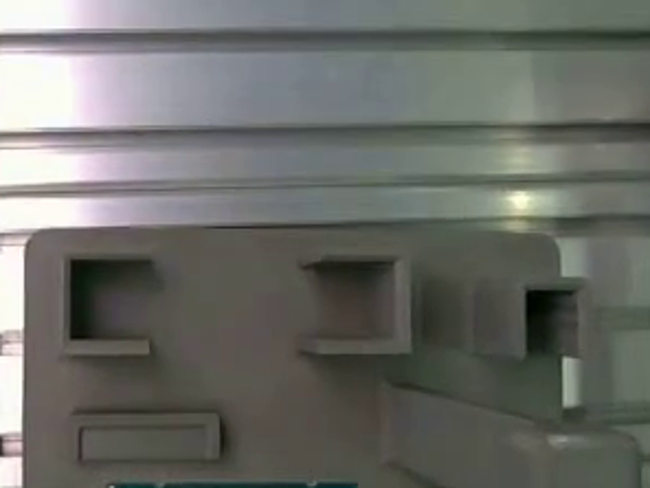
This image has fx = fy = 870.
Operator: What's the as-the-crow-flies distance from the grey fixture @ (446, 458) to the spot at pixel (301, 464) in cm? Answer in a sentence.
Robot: The Euclidean distance from the grey fixture @ (446, 458) to the spot at pixel (301, 464) measures 7.3 centimeters.
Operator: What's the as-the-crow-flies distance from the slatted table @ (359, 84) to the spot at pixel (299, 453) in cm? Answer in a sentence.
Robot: The Euclidean distance from the slatted table @ (359, 84) to the spot at pixel (299, 453) measures 15.2 centimeters.
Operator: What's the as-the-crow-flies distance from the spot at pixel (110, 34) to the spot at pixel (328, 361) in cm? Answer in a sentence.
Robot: The Euclidean distance from the spot at pixel (110, 34) to the spot at pixel (328, 361) measures 15.8 centimeters.
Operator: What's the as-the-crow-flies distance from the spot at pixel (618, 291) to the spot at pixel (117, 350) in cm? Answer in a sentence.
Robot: The Euclidean distance from the spot at pixel (618, 291) to the spot at pixel (117, 350) measures 21.7 centimeters.
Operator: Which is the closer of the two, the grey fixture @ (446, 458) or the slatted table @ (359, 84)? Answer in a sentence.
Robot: In this photo, of the grey fixture @ (446, 458) and the slatted table @ (359, 84), the one closer to the camera is the grey fixture.
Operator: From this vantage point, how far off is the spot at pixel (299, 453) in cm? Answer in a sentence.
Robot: Relative to the camera, the spot at pixel (299, 453) sits at a depth of 34.6 centimeters.
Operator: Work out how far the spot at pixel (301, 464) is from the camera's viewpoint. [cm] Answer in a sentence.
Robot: The camera's distance to the spot at pixel (301, 464) comes out to 34.6 centimeters.
